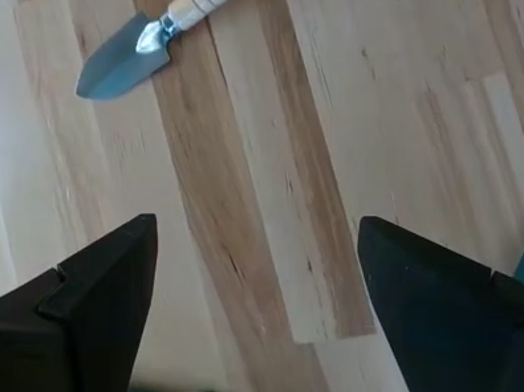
For the gripper to distance itself from the wooden-handled trowel at column 130, row 56, does it need to move left or right? right
Which vertical direction in image space increases the gripper's clearance from the wooden-handled trowel at column 130, row 56? down
